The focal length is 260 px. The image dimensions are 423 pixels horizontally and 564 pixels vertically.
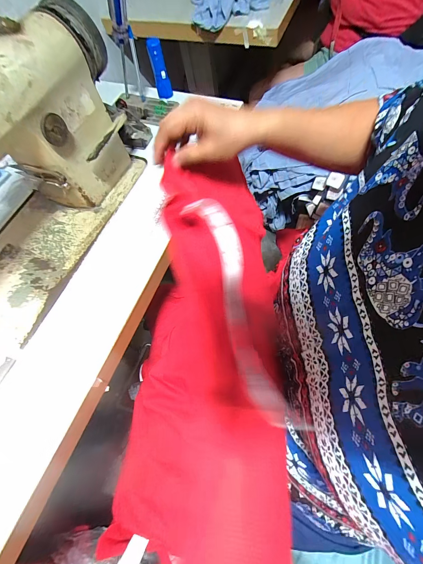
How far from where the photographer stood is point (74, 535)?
21.34 inches

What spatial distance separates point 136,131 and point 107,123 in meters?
0.114

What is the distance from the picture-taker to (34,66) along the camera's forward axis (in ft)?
1.134

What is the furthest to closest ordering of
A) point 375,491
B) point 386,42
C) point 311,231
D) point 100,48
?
1. point 386,42
2. point 100,48
3. point 311,231
4. point 375,491

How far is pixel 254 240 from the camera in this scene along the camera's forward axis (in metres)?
0.435

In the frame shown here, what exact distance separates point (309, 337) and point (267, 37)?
815 mm

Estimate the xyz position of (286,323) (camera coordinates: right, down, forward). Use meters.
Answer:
(0.080, 0.044, 0.266)

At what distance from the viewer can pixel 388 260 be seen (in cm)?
19.3

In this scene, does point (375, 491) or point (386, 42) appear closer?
point (375, 491)

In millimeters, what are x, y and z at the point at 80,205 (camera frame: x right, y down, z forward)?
(-226, -132, 488)

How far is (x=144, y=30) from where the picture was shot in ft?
2.658

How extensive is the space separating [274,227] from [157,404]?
0.801 m

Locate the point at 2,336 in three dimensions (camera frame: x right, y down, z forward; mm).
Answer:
(-290, 79, 390)

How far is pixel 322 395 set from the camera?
20.5 cm

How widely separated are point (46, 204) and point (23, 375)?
30.0 centimetres

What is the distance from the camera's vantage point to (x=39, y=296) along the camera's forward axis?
0.415m

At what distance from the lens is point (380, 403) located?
0.164 metres

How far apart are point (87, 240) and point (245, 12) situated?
0.755m

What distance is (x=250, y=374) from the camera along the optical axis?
19.5 centimetres

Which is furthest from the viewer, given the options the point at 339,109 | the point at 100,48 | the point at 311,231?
the point at 100,48

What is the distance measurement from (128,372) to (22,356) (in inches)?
25.57

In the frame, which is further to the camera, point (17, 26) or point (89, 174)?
point (89, 174)

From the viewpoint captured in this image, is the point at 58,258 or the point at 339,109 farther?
the point at 58,258
